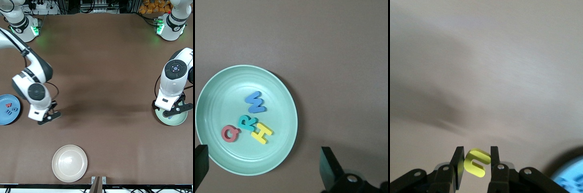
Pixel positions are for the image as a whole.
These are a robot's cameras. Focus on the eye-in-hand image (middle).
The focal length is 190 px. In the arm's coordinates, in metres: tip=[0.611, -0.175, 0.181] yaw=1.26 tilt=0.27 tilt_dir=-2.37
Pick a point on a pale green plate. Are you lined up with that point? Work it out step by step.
Pale green plate: pixel (212, 111)
Spot straight below the gripper: (293, 123)
Offset right in the image ~ -0.164 m
Offset up in the image ~ 0.018 m
Image right, in the arm's axes = (cos(yaw), sin(yaw)) = (cos(1.26), sin(1.26)) = (0.306, 0.952)
Image up, in the arm's axes = (-sin(yaw), cos(yaw)) = (-0.952, 0.306)
Move = offset right * image right + offset up * image up = -0.164 * (0.306, 0.952) + 0.018 * (-0.952, 0.306) = (-0.067, -0.151) m
Target = tip + move = (0.611, -0.175) + (-0.067, -0.151) = (0.544, -0.326) m
Distance to move = sqrt((-0.067)**2 + (-0.151)**2) = 0.165 m
Lined up (within 0.02 m)? 0.165 >= 0.02, so no
